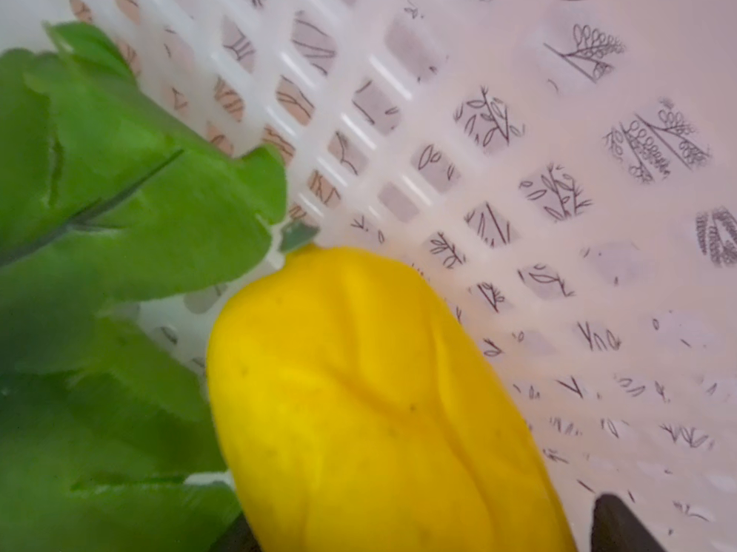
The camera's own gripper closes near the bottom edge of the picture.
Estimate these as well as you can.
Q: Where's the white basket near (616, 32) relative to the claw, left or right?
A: right
